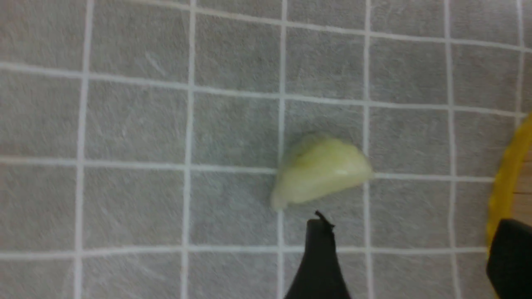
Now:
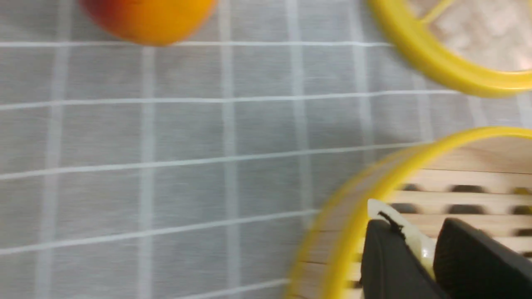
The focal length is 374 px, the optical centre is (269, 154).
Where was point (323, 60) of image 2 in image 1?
out of view
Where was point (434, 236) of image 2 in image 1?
on the gripper
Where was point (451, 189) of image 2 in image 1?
out of view
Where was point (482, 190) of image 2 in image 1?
out of view
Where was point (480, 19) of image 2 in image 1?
out of view
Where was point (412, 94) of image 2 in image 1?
out of view
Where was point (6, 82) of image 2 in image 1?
out of view
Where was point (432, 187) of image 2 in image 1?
out of view
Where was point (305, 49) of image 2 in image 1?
out of view
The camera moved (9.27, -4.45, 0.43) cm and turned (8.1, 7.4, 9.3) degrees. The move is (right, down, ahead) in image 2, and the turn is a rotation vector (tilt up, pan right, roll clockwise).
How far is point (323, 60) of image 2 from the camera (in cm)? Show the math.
Match in image 1: out of view, so can't triangulate
Depth by eye ≈ 26.5 cm
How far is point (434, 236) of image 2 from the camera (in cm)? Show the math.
Match in image 1: it moves with the camera, so can't triangulate
Depth by eye ≈ 11.0 cm
